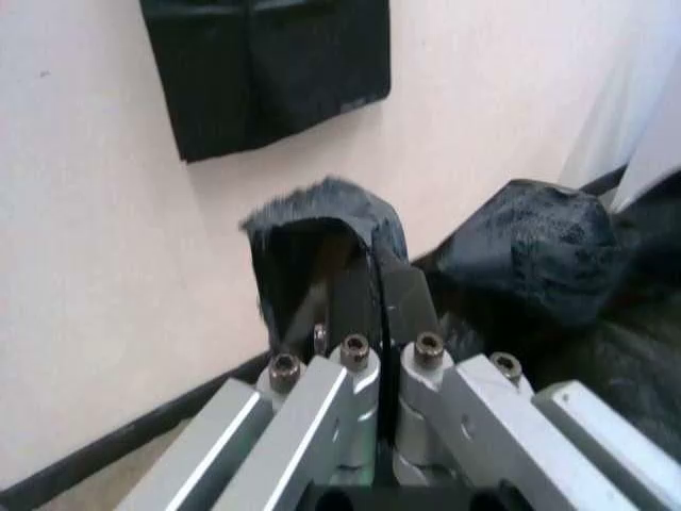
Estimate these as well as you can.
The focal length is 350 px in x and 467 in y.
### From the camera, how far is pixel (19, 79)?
The distance from the camera to pixel (19, 79) is 343 millimeters.

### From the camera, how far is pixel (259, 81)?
In this image, the depth of pixel (259, 81) is roughly 396 millimeters.

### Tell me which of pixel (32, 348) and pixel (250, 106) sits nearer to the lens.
From the camera's viewpoint, the closer of pixel (32, 348) and pixel (250, 106) is pixel (250, 106).

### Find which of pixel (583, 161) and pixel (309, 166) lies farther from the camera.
Of pixel (583, 161) and pixel (309, 166), the more remote from the camera is pixel (583, 161).

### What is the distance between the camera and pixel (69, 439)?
From the look of it, pixel (69, 439) is 559 millimeters from the camera.

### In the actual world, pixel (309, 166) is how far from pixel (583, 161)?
The distance from pixel (309, 166) to pixel (583, 161) is 820 millimeters.

